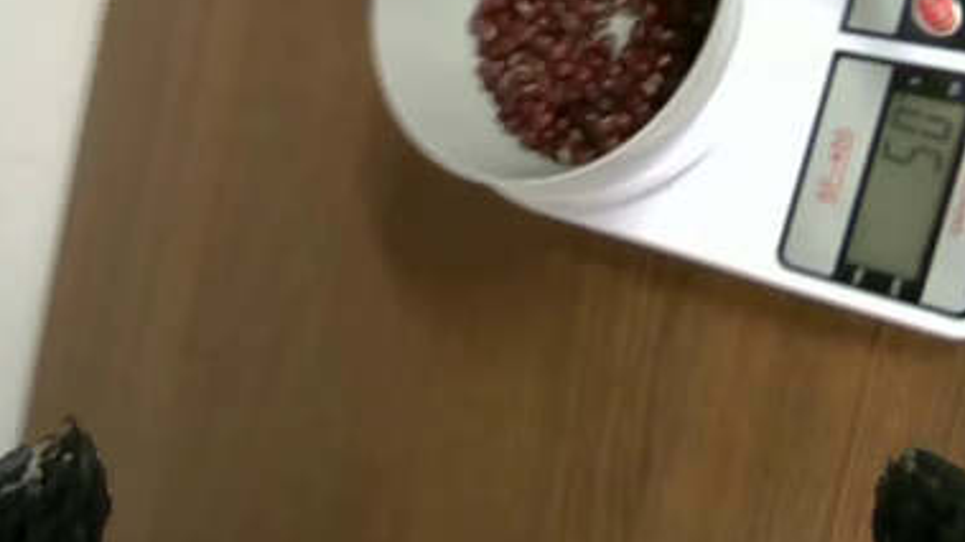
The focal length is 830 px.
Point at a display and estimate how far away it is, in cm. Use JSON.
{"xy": [920, 138], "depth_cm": 23.8}
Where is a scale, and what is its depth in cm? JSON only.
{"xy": [856, 197], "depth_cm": 24.4}
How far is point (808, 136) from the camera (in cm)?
25.1
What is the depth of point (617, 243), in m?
0.308
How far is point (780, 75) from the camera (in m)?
0.256
